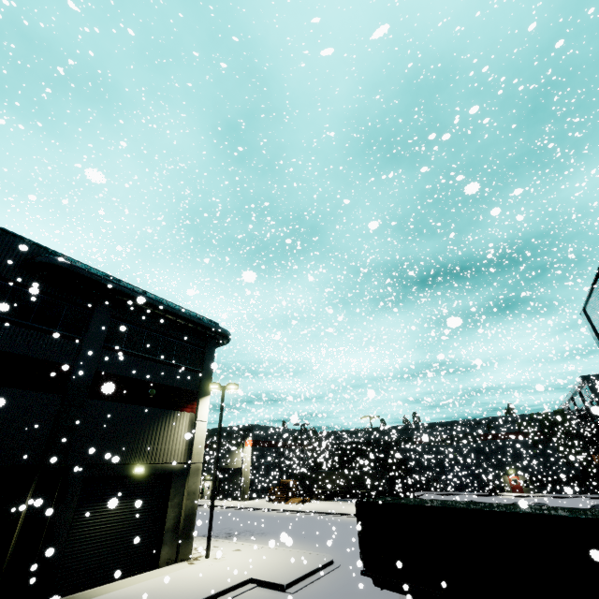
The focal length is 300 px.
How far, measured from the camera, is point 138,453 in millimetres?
16766

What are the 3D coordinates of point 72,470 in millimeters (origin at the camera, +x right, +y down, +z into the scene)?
(-10722, 8069, 14148)

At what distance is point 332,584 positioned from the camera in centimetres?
1394

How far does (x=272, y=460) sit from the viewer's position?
5272 centimetres

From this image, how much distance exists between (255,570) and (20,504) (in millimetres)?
11078

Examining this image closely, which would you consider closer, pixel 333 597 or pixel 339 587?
pixel 333 597

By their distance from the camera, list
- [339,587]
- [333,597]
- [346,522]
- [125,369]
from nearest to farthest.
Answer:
[333,597] < [339,587] < [125,369] < [346,522]

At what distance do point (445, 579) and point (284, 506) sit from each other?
34.8 m

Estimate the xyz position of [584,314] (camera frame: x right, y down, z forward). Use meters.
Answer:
(22.58, 1.15, 23.73)

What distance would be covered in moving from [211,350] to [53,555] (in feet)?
42.7

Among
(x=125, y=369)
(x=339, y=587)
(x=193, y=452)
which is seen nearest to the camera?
(x=339, y=587)

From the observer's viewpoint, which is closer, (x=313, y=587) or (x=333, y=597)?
(x=333, y=597)

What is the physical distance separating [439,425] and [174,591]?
5296 cm

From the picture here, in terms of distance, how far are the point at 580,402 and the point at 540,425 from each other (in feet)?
58.0

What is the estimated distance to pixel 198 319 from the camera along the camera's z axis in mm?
21469

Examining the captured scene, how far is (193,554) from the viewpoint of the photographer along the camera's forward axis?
18281mm

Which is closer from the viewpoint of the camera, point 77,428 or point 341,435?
point 77,428

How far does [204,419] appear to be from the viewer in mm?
20781

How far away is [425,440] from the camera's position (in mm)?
3893

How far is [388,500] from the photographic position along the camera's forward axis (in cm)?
1152

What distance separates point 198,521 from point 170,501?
1084 centimetres

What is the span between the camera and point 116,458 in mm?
7801

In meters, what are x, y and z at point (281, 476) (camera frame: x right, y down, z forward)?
(-3.25, 31.59, 53.34)
